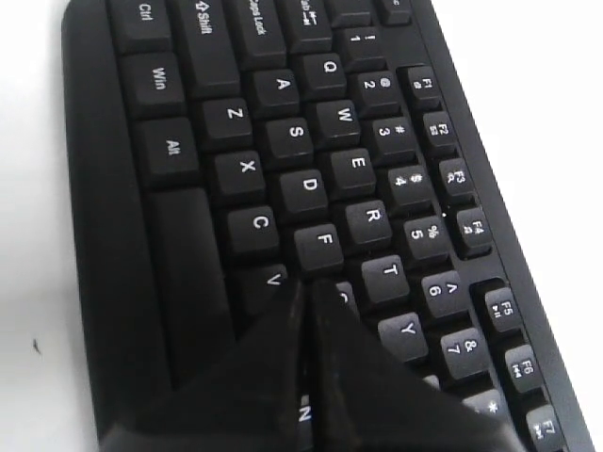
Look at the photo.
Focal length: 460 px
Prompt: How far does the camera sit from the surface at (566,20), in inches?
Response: approx. 9.7 inches

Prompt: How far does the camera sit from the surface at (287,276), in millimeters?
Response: approx. 142 millimeters

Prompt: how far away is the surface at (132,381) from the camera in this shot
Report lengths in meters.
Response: approx. 0.128 meters

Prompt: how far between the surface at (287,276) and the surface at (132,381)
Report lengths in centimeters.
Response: approx. 5.2 centimeters

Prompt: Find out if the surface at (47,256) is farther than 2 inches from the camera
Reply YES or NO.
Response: YES

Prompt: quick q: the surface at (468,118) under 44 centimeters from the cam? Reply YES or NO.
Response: YES

